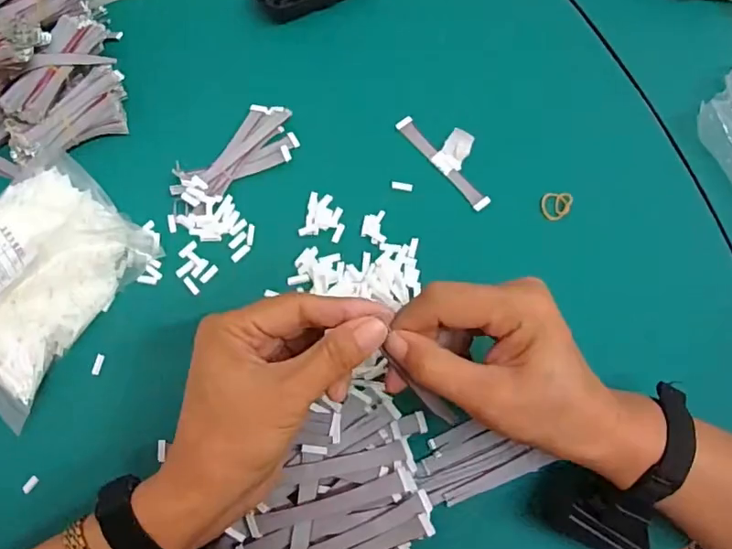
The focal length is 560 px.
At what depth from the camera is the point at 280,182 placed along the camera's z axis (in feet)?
1.268

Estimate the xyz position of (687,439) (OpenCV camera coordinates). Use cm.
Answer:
(17.6, 8.8, 25.8)

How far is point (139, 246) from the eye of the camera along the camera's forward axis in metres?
0.362

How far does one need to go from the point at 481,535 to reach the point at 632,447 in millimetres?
106

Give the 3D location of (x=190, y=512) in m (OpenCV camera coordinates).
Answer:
(-0.073, 0.105, 0.221)

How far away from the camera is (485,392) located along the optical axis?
24.3 cm

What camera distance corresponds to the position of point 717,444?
274mm

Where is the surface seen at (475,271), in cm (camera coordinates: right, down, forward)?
(7.4, -0.2, 37.3)

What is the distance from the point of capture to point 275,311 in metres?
0.260

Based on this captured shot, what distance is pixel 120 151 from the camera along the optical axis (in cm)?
39.0

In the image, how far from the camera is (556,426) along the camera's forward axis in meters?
0.243

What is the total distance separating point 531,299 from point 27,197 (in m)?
0.342

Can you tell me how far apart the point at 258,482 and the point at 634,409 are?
0.619 ft

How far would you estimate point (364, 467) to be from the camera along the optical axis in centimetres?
29.2

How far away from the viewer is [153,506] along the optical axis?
22.2cm
